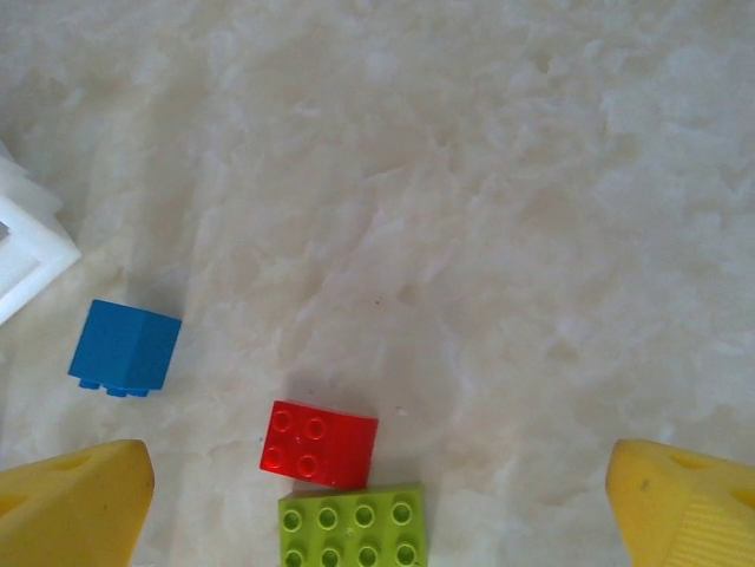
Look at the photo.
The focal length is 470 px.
Q: Sliding the blue lego near x=126, y=343 straight sideways out of the frame, which way is the longer trip, right or left?
A: right
Q: If y grows downward from the top of the photo, does the green lego near x=366, y=528 have a smaller y than the blue lego near x=126, y=343?
A: no
Q: So that the arms' paths don't cross, which object should the left-hand arm in the image handle, the green lego near x=366, y=528 or the blue lego near x=126, y=343?
A: the blue lego
Q: Scrolling through this picture from its upper end, which of the green lego near x=366, y=528 or the blue lego near x=126, y=343 do you come across first?
A: the blue lego
